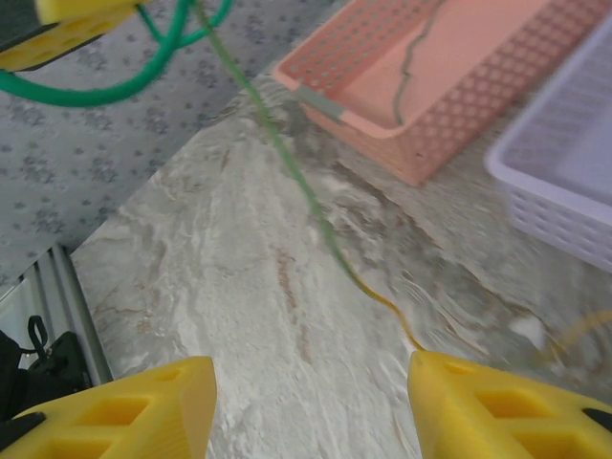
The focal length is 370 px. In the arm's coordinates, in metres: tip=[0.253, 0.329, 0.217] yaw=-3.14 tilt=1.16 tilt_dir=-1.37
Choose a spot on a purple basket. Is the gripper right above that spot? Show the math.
Purple basket: at (549, 163)
Where the gripper would land: below the picture
Gap right in the picture ≈ 0.130 m
Gap up in the picture ≈ 0.190 m
Picture right, in the arm's axes = (cos(yaw), sin(yaw)) = (cos(-3.14), sin(-3.14)) = (-1.000, -0.002)
Picture up, in the arm's axes = (-sin(yaw), cos(yaw)) = (0.002, -1.000)
Move = gap right × picture right + gap up × picture up = 0.130 × (-1.000, -0.002) + 0.190 × (0.002, -1.000) = (-0.130, -0.190) m
New position = tip + move = (0.253, 0.329) + (-0.130, -0.190) = (0.123, 0.139) m
Distance to move = √((-0.130)² + (-0.190)²) = 0.230 m
Lined up (within 0.02 m)? 0.230 ≥ 0.02, so no
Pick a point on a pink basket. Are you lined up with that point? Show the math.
Pink basket: at (507, 50)
Where the gripper would land: below the picture
Gap right in the picture ≈ 0.127 m
Gap up in the picture ≈ 0.266 m
Picture right, in the arm's axes = (cos(yaw), sin(yaw)) = (cos(-3.14), sin(-3.14)) = (-1.000, -0.002)
Picture up, in the arm's axes = (-sin(yaw), cos(yaw)) = (0.002, -1.000)
Move = gap right × picture right + gap up × picture up = 0.127 × (-1.000, -0.002) + 0.266 × (0.002, -1.000) = (-0.126, -0.266) m
New position = tip + move = (0.253, 0.329) + (-0.126, -0.266) = (0.127, 0.063) m
Distance to move = √((-0.126)² + (-0.266)²) = 0.294 m
Lined up (within 0.02 m)? 0.294 ≥ 0.02, so no
